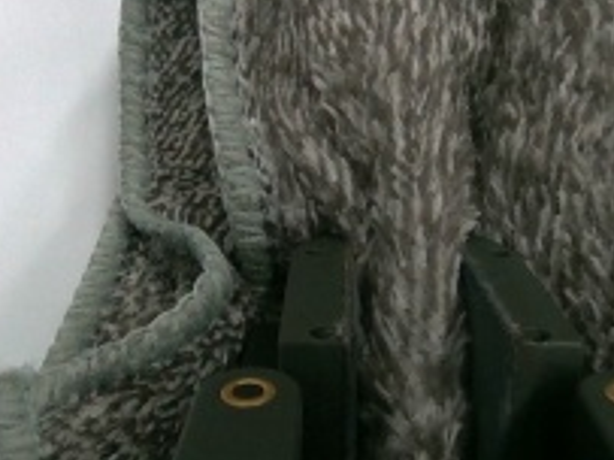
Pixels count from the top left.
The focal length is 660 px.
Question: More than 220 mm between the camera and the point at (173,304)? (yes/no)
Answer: no

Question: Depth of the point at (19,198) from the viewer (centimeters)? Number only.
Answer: 13

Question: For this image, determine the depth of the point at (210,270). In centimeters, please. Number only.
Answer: 9

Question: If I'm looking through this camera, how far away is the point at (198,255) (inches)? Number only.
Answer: 4

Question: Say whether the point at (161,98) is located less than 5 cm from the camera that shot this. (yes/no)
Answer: no

